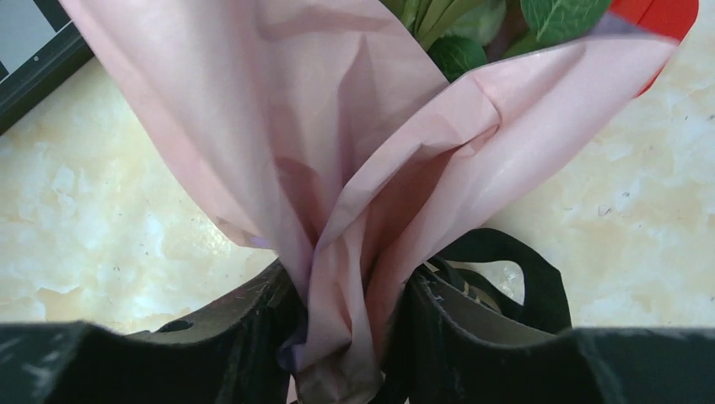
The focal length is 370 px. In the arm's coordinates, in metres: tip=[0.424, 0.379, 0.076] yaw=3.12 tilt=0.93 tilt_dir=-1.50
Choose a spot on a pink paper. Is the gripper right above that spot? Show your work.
Pink paper: at (343, 160)
Where the gripper would land: (348, 254)
Gap right in the picture ≈ 0.005 m
Gap up in the picture ≈ 0.031 m
Picture right, in the arm's axes = (cos(yaw), sin(yaw)) = (cos(3.12), sin(3.12)) = (-1.000, 0.022)
Picture up, in the arm's axes = (-sin(yaw), cos(yaw)) = (-0.022, -1.000)
Move = gap right * picture right + gap up * picture up = 0.005 * (-1.000, 0.022) + 0.031 * (-0.022, -1.000) = (-0.006, -0.031) m
Target = tip + move = (0.424, 0.379) + (-0.006, -0.031) = (0.418, 0.348) m
Distance to move = sqrt((-0.006)^2 + (-0.031)^2) = 0.032 m
Lined up (within 0.02 m)? 0.032 >= 0.02, so no
